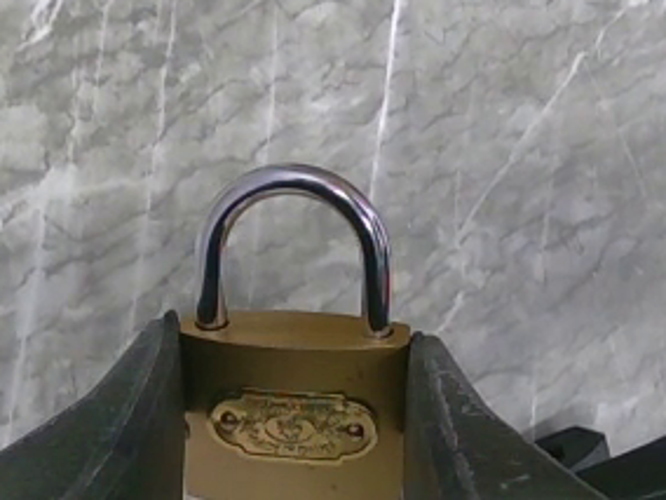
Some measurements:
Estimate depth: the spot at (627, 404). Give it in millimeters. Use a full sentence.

Seen from the camera, the spot at (627, 404) lies at a depth of 356 mm.

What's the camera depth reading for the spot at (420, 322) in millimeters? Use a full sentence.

The camera sees the spot at (420, 322) at a depth of 309 mm.

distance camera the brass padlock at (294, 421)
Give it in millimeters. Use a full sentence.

The scene depth at the brass padlock at (294, 421) is 144 mm.

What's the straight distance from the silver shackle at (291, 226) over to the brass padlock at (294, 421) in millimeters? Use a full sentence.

The distance from the silver shackle at (291, 226) to the brass padlock at (294, 421) is 146 mm.

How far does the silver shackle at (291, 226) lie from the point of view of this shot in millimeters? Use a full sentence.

The silver shackle at (291, 226) appears at a camera distance of 286 mm.

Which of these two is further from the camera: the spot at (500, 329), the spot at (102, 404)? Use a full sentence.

In terms of distance to the camera, between the spot at (500, 329) and the spot at (102, 404) the larger belongs to the spot at (500, 329).

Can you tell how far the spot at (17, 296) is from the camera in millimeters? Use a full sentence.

The distance between the camera and the spot at (17, 296) comes out to 245 mm.

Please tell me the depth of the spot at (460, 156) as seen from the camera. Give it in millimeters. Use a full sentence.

The estimated depth of the spot at (460, 156) from the camera is 317 mm.

